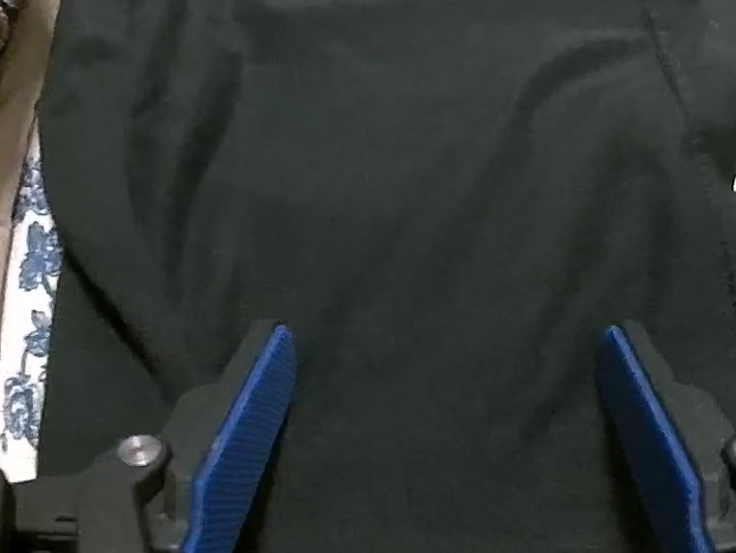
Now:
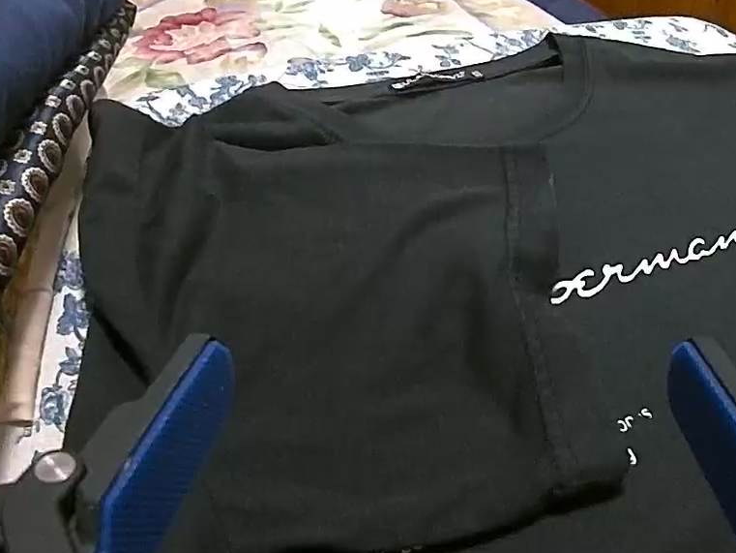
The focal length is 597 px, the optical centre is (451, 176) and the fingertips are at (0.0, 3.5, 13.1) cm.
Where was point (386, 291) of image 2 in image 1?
[517, 186]
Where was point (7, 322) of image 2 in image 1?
out of view
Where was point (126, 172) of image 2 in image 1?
[107, 33]
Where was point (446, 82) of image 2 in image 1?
out of view
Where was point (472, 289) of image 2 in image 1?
[652, 178]
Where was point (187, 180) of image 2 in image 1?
[197, 33]
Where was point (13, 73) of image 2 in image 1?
out of view
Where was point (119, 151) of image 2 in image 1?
[97, 4]
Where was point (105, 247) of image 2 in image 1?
[80, 146]
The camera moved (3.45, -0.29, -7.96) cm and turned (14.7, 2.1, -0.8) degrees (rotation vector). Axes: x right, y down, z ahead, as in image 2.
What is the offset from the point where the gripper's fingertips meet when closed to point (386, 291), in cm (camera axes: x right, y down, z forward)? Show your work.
Match in image 1: (517, 186)
Lens distortion: small
Corrected for the turn = (517, 186) rotated by (-14.7, -2.1, 0.8) degrees = (496, 344)
Disparity in x = 496 - 386 = 110 px
Pixels from centre = 496 - 451 = 45 px
Depth = (focal length · move right - pixels from centre · move ahead) / disparity = (597 · 3.45 - 45 · (-7.96)) / 110 = (2059.65 - (-358.2)) / 110 = 2417.85 / 110 = 22.0 cm
Right of the camera = (x - centre x) · depth / focal length = (386 - 451) · 22.0 / 597 = -2.4 cm
Down from the camera = (y - centre y) · depth / focal length = (291 - 176) · 22.0 / 597 = 4.2 cm
Offset = (right, down, depth) - fingertips = (-2.4, 4.2, 22.0) - (0.0, 3.5, 13.1) = (-2.4, 0.7, 8.9) cm
If I closed now, would that point be between the fingertips? no
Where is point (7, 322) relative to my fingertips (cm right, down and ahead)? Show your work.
Match in image 1: out of view, so can't triangulate
Depth by eye ≈ 17.0 cm
Right of the camera ≈ -16.4 cm
Down from the camera ≈ 5.4 cm
Offset = (right, down, depth) - fingertips = (-16.4, 5.4, 17.0) - (0.0, 3.5, 13.1) = (-16.4, 1.9, 3.9) cm
If I closed now, would that point be between the fingertips? no
